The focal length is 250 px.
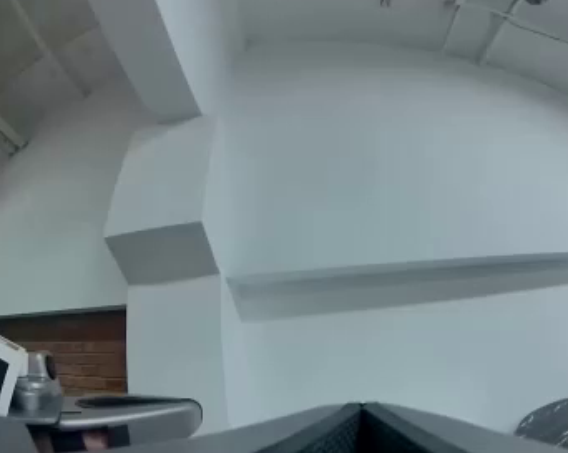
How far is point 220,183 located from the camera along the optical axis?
1.041 meters

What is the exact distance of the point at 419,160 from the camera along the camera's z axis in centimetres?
105.4

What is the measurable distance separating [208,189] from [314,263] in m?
0.456

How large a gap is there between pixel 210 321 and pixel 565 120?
2619mm

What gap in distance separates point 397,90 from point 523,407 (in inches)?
71.06

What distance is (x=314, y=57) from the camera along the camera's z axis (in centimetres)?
151.6

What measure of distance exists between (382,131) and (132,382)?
150.4 cm

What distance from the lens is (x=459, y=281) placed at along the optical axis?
36.20 inches

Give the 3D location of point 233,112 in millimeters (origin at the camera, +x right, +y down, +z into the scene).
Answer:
(-276, -593, 1344)

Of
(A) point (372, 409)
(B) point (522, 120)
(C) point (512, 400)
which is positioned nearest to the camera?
(A) point (372, 409)

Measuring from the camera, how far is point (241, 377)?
2.875 feet

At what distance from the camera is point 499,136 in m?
1.086

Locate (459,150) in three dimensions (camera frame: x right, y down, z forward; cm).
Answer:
(83.1, -42.7, 106.1)

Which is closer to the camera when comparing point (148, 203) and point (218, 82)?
point (148, 203)

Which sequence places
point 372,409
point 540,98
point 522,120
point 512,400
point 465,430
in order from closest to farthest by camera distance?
1. point 465,430
2. point 372,409
3. point 512,400
4. point 522,120
5. point 540,98

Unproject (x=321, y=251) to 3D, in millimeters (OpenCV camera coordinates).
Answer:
(135, 90, 924)

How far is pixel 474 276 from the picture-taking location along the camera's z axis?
914 mm

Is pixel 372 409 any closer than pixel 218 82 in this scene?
Yes

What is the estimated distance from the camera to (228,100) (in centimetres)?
139.7

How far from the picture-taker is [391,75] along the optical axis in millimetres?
1371

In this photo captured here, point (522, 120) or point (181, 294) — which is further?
point (522, 120)

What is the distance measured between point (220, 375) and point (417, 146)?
1.269 meters

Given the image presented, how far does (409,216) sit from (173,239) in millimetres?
881
